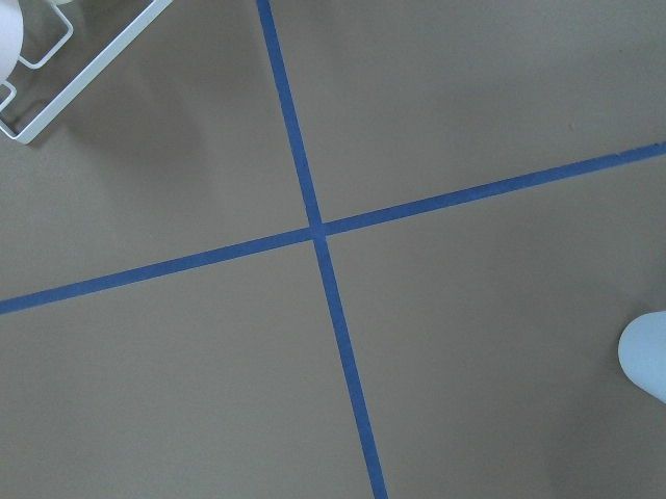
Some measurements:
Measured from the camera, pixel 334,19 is 14.8 inches away.
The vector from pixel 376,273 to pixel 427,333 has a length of 2.3 inches.
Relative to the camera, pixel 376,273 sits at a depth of 14.4 inches.
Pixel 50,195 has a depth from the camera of 14.7 inches.
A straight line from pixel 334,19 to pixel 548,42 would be 6.5 inches long.
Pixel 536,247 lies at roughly 14.3 inches from the camera.
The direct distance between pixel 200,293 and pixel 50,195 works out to 5.5 inches.
